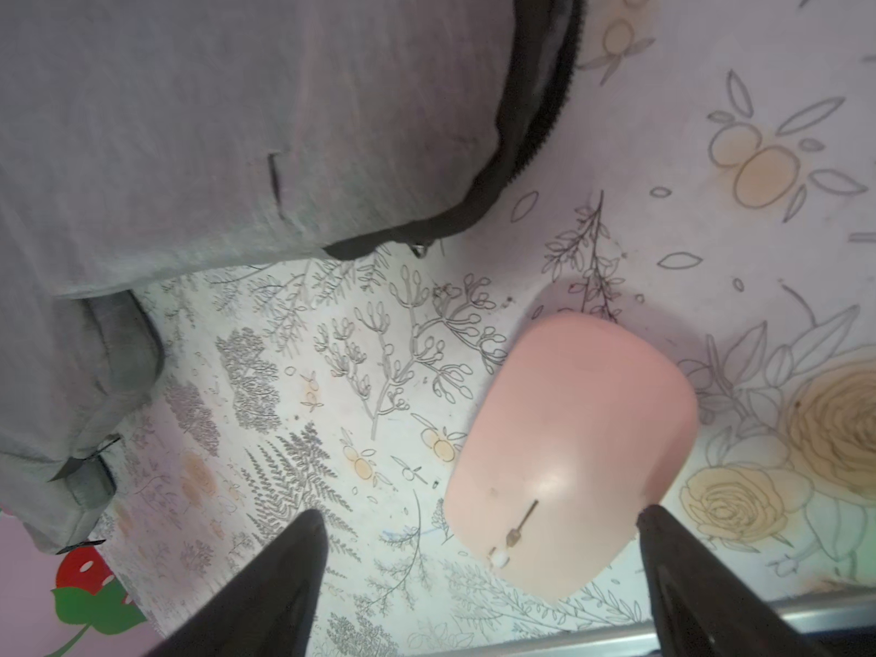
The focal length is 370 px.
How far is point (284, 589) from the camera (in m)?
0.077
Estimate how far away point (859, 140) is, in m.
0.077
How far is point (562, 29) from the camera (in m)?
0.091
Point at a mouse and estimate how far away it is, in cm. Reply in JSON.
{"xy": [571, 455], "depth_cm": 10.8}
